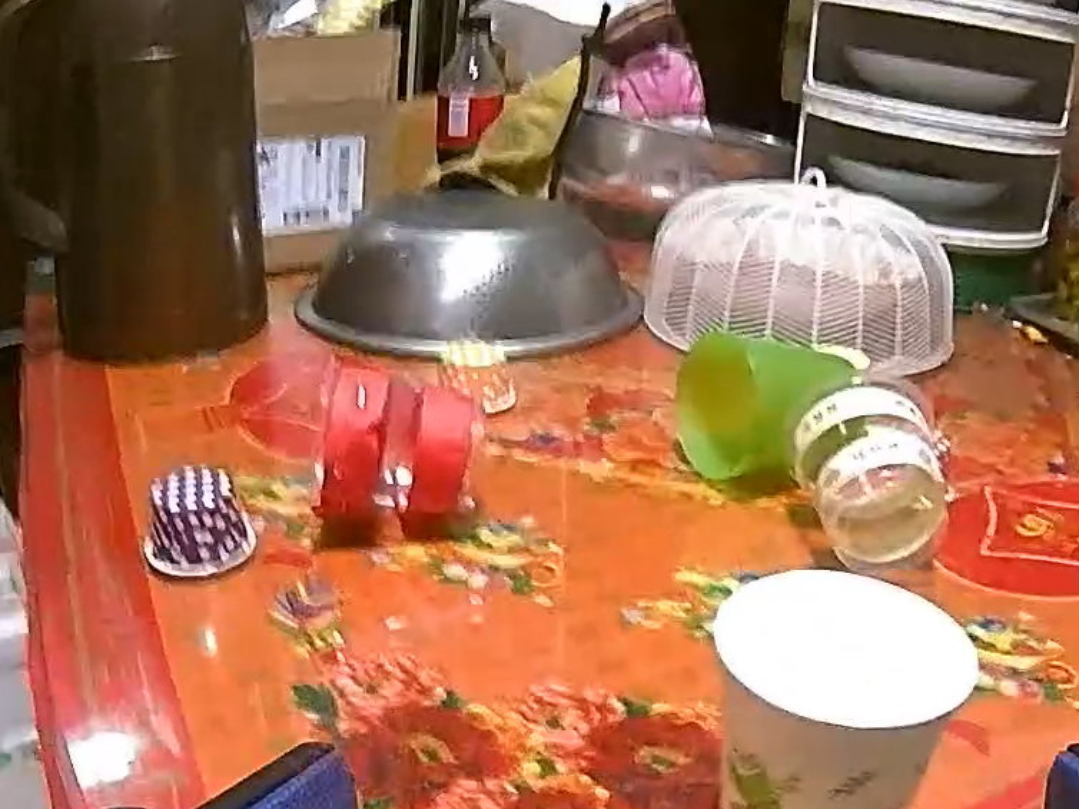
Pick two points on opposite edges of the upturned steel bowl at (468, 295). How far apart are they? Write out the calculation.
True size ≈ 21.8 cm
Edges: (319, 274), (620, 274)
Size in pixels = 620 − 319 = 301 px
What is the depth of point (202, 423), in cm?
55.9
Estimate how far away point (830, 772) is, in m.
0.268
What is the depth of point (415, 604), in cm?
42.8
